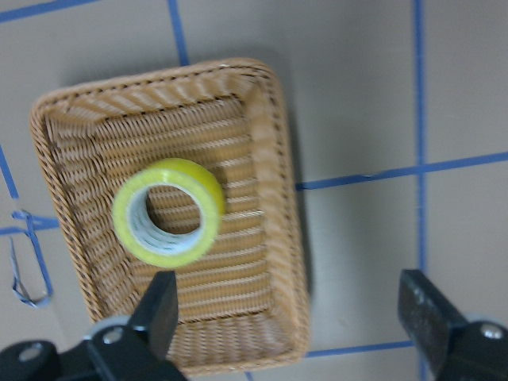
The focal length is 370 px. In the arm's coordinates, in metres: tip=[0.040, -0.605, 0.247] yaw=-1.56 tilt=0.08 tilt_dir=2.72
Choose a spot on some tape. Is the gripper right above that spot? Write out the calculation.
Tape: at (159, 248)
Spot straight below the gripper: (284, 168)
Error right in the image ≈ -0.136 m
Error up in the image ≈ -0.091 m
Image right, in the arm's axes = (cos(yaw), sin(yaw)) = (cos(-1.56), sin(-1.56)) = (0.011, -1.000)
Image up, in the arm's axes = (-sin(yaw), cos(yaw)) = (1.000, 0.011)
Move = error right * image right + error up * image up = -0.136 * (0.011, -1.000) + (-0.091) * (1.000, 0.011) = (-0.092, 0.135) m
Target = tip + move = (0.040, -0.605) + (-0.092, 0.135) = (-0.052, -0.470) m
Length of the move = sqrt((-0.092)^2 + 0.135^2) = 0.163 m
Lined up (within 0.02 m)? 0.163 >= 0.02, so no
